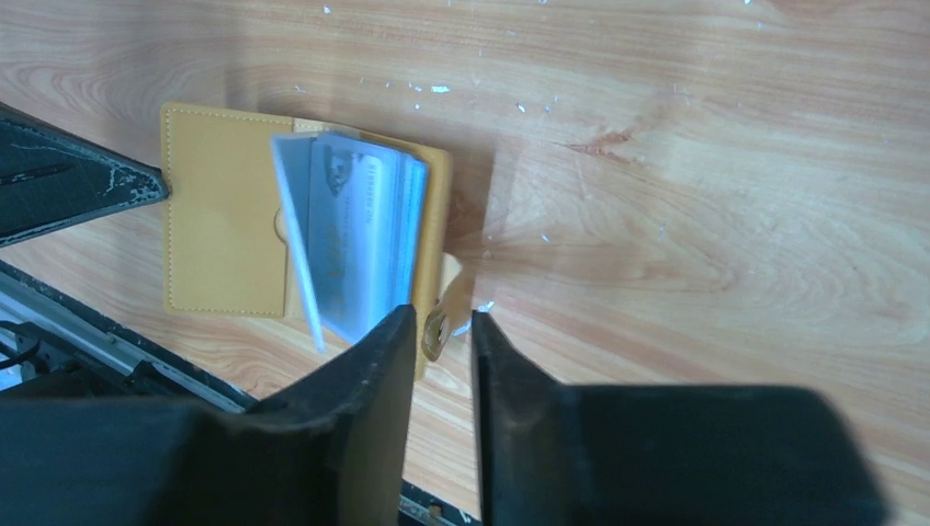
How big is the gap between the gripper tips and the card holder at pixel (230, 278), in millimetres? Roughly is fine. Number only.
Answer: 135
